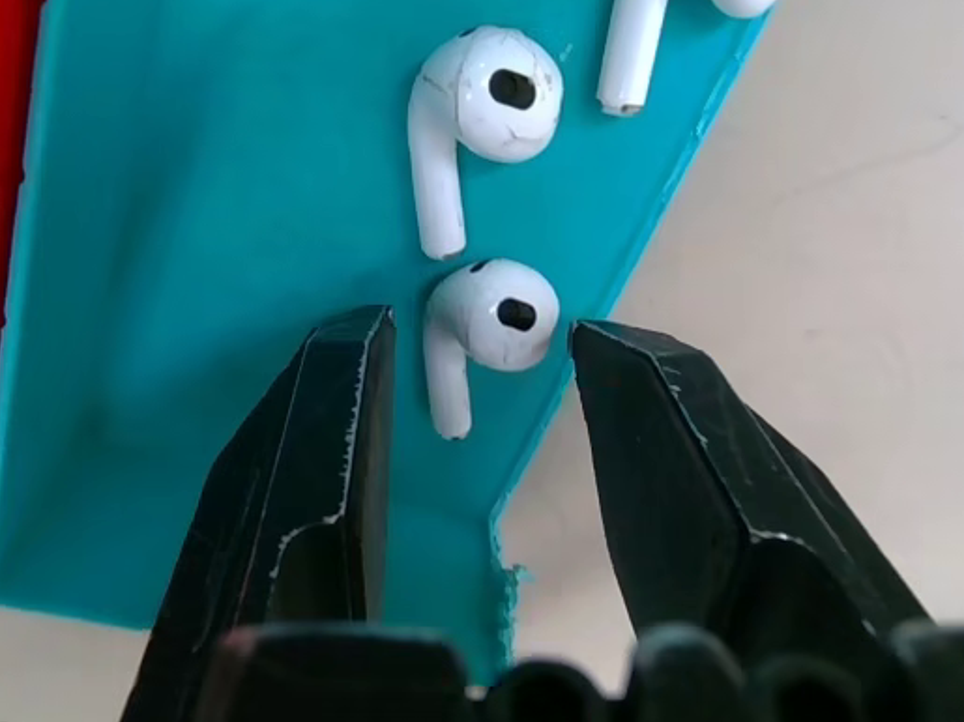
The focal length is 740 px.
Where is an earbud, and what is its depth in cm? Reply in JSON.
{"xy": [493, 311], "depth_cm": 9.9}
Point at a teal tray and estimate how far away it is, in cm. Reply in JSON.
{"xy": [251, 2], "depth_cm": 8.9}
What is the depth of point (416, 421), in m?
0.116
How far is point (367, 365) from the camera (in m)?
0.077
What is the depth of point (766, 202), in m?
0.102
